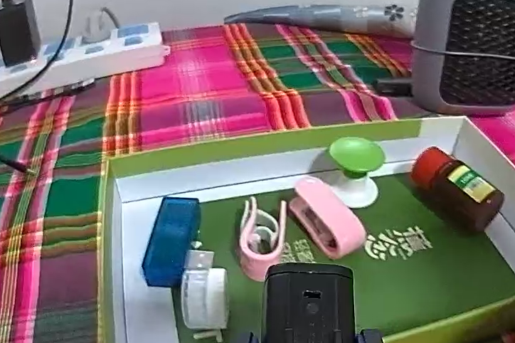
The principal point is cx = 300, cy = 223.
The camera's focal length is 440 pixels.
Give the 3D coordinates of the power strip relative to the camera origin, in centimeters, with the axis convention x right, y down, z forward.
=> (-24.0, -15.5, 35.9)
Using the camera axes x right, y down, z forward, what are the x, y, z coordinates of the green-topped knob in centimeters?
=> (3.1, -3.5, 24.4)
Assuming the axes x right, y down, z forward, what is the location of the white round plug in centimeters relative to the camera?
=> (-4.1, 2.8, 18.2)
